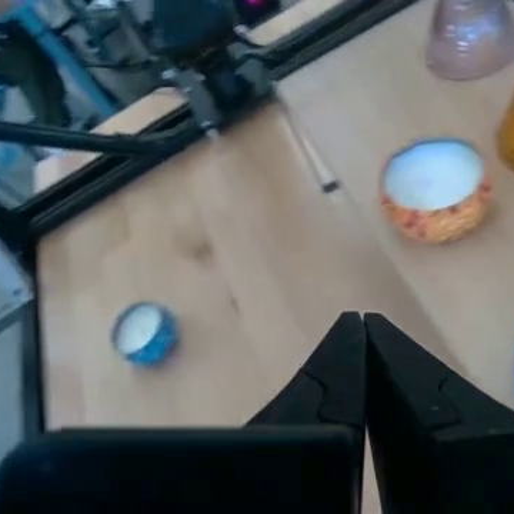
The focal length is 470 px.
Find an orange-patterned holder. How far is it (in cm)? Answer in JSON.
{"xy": [436, 186], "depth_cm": 25.4}
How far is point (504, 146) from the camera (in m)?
0.29
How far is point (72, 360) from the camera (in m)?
0.52
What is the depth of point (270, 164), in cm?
58.1
